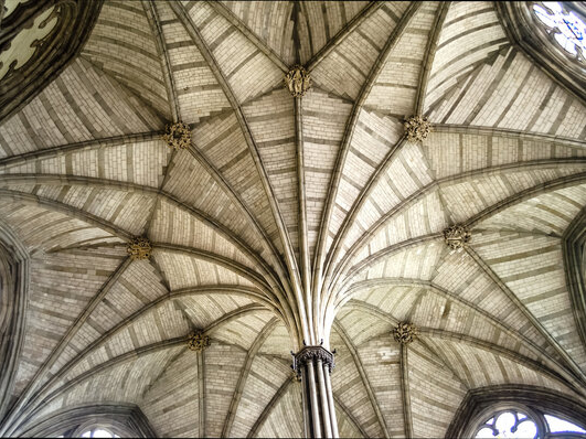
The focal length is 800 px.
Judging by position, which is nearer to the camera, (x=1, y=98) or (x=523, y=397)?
(x=1, y=98)

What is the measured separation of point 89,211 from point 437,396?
10920mm

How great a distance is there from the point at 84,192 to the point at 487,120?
9690mm

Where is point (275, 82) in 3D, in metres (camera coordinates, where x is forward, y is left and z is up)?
(19.08, 0.42, 3.26)

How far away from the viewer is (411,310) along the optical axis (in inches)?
875

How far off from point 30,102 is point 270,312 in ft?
27.6

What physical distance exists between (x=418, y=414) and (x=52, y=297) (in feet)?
34.7

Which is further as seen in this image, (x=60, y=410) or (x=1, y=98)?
(x=60, y=410)

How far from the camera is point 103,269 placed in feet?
68.4

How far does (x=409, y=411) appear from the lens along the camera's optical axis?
897 inches

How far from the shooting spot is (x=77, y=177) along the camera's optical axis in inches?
736

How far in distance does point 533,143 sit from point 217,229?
776 centimetres

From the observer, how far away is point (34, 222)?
1924 centimetres

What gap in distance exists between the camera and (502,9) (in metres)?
17.5

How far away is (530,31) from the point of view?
1775 centimetres

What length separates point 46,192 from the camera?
18.6 metres

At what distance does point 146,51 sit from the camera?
18.1m

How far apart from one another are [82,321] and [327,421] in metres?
8.37

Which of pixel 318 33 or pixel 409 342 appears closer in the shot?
pixel 318 33

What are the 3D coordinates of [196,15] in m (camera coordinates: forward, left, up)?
(17.67, 2.11, 4.47)

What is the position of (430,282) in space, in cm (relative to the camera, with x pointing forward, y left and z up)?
(2139, -367, -169)
